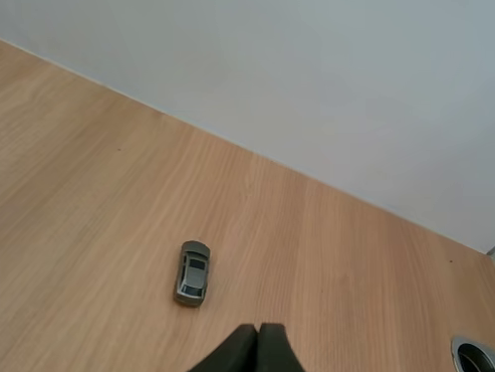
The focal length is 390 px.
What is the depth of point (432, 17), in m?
0.409
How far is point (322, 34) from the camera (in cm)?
42.7
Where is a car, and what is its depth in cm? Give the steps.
Pixel: (192, 283)
Edges: (178, 271), (207, 275)
Span in the image = √((207 − 178)² + (275 − 271)²) = 29 px
True span ≈ 2.5 cm
Distance from the camera = focal length × true span / span in the image = 390 × 2.5 / 29 = 33.6 cm
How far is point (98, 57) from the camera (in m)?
0.462
